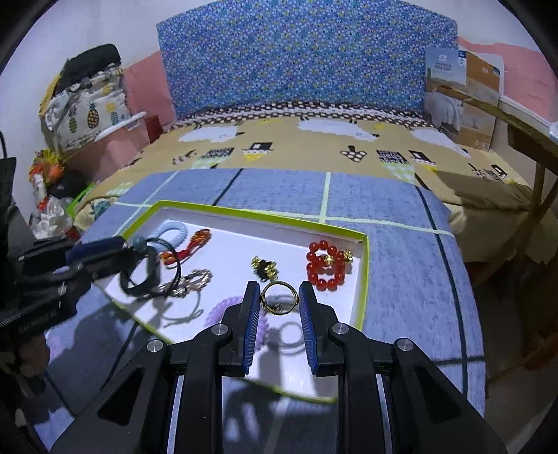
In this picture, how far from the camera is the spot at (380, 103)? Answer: About 1.025 m from the camera.
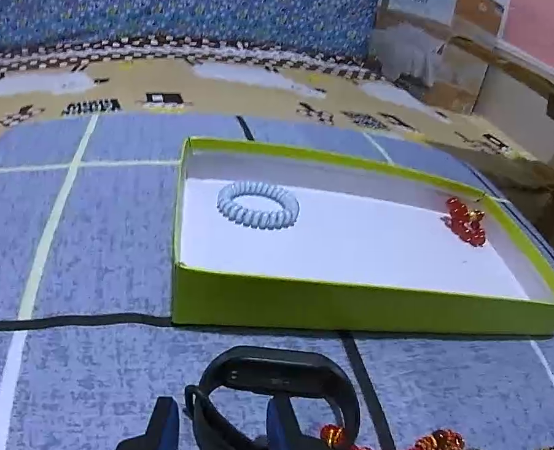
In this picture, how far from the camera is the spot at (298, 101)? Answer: About 0.817 m from the camera.
